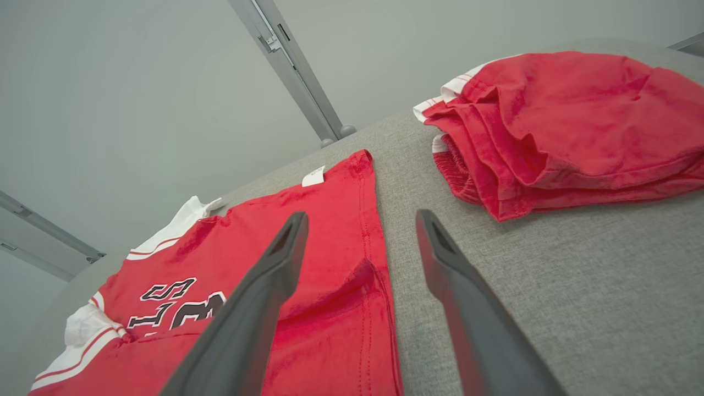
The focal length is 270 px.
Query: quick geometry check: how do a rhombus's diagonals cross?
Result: They bisect each other at right angles.
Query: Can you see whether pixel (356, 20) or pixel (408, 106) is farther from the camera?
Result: pixel (408, 106)
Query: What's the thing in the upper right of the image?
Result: A folded bundle of red cloth
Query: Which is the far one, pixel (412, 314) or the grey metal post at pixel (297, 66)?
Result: grey metal post at pixel (297, 66)
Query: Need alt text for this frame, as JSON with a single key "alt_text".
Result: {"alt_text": "Gripper camera view of a red and white garment laid out on a grey surface, with folded red cloth nearby."}
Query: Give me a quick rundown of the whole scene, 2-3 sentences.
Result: A wrist or gripper camera looks out over a grey fabric-like surface with red and white clothing on it. One garment with printed lettering is spread out on the left, and a folded red bundle sits at the upper right. Two dark gripper fingers reach in from the bottom, and there's a pale wall with metal posts behind.
